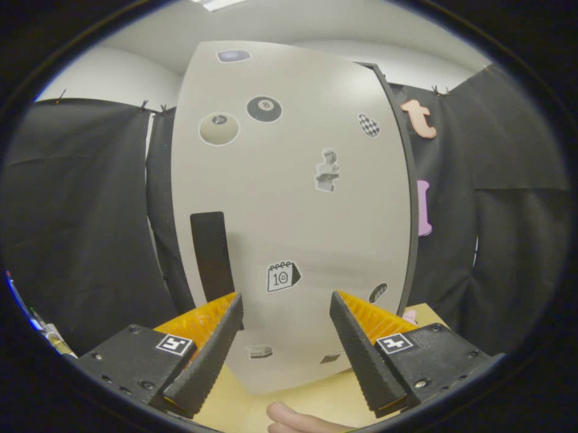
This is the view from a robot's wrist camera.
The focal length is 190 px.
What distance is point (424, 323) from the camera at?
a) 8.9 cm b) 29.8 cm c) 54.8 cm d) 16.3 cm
c

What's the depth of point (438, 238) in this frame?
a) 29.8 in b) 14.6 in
a

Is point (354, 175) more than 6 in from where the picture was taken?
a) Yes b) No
a

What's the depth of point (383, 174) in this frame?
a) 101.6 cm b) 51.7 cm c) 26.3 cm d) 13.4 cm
c

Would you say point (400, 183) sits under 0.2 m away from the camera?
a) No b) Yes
a

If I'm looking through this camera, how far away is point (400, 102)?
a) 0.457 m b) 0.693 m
b

